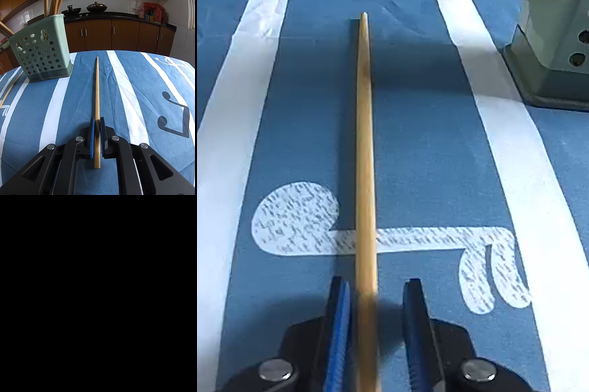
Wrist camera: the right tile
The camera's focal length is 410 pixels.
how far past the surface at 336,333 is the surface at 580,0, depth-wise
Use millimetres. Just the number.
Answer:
62
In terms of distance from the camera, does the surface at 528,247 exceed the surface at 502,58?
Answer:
no
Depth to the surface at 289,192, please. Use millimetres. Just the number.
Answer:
149
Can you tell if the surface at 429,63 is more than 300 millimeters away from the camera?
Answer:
no
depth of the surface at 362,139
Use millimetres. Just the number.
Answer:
167
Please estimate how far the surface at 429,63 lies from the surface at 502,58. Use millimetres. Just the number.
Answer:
47
